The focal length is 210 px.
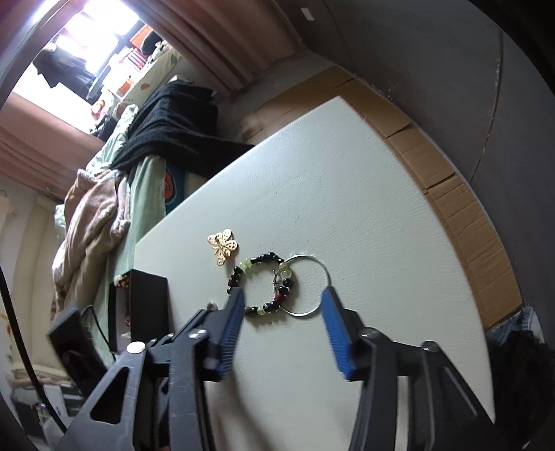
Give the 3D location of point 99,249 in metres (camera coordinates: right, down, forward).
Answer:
(-0.470, 0.028, 0.410)

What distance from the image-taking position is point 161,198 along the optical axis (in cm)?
52.0

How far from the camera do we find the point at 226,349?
0.245 feet

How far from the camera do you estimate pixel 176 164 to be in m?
0.644

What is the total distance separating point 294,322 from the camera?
0.543 ft

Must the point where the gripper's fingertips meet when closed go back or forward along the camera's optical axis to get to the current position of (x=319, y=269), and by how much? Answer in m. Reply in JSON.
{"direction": "forward", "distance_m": 0.039}

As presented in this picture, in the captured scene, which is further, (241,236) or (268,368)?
(241,236)

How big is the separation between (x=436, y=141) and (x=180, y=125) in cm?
96.6

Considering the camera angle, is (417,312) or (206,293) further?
(206,293)

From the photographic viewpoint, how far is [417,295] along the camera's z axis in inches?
4.80

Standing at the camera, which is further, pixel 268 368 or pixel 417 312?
pixel 268 368

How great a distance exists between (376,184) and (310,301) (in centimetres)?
11.0

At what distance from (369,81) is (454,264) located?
3.236ft

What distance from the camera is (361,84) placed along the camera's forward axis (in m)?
0.767

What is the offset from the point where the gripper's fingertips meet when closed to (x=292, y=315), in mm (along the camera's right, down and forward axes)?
(9, 26, 39)

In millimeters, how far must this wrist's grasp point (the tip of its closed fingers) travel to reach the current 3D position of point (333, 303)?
41

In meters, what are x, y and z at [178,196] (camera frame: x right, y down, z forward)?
(-0.325, -0.134, 0.619)

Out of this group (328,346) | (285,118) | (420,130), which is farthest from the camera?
(285,118)

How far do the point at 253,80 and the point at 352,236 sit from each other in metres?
1.563

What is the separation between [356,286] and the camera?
148 mm

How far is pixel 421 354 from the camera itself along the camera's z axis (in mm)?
61

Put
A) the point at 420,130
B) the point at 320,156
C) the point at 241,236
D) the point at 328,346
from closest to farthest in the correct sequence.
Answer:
the point at 328,346 < the point at 320,156 < the point at 241,236 < the point at 420,130

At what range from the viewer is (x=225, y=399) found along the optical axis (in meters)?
0.170

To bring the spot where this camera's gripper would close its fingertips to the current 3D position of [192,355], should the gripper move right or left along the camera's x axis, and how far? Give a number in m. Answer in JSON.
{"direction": "left", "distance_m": 0.031}

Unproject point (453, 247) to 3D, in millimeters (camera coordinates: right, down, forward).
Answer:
(122, 6, 114)

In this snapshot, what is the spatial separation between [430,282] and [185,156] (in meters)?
0.748

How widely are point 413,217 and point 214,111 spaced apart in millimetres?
1147
